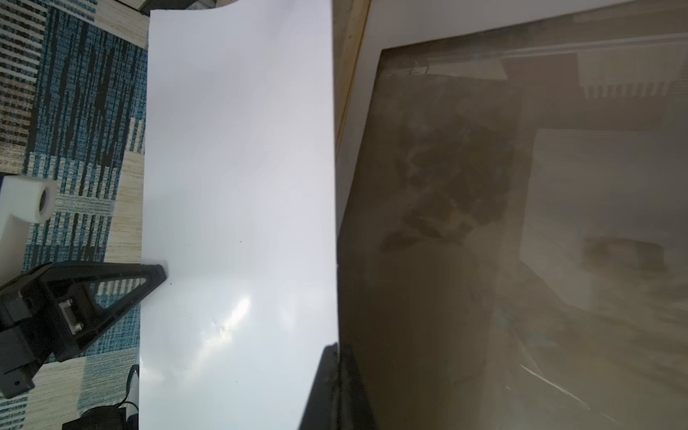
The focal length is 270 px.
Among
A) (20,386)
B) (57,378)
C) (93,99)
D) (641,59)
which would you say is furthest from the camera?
(57,378)

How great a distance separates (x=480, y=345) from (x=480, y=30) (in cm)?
19.6

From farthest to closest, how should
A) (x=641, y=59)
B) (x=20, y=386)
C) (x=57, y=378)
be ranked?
(x=57, y=378)
(x=20, y=386)
(x=641, y=59)

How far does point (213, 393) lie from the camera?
20.7 cm

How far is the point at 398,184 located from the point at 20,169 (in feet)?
2.331

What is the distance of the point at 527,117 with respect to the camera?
0.165 m

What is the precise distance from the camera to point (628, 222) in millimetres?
133

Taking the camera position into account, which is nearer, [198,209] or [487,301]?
[487,301]

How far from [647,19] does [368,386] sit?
0.267m

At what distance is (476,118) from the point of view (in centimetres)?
18.5

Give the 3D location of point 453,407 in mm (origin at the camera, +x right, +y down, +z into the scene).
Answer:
(70, 115, 178)

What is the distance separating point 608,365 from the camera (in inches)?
5.26

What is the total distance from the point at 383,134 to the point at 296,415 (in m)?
0.206

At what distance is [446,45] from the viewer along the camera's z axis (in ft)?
0.669

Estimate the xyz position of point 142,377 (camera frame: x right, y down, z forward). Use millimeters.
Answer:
(-185, 139, 246)

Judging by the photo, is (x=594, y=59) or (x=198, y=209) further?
(x=198, y=209)

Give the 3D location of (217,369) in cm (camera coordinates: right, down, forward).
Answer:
(-9.6, 11.0, 20.5)

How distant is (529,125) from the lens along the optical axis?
0.164 m

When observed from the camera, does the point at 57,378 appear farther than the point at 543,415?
Yes

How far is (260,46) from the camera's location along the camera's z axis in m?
0.162

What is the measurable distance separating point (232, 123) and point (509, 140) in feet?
0.586

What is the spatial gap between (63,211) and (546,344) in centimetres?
80.2

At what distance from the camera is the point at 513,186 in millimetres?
167
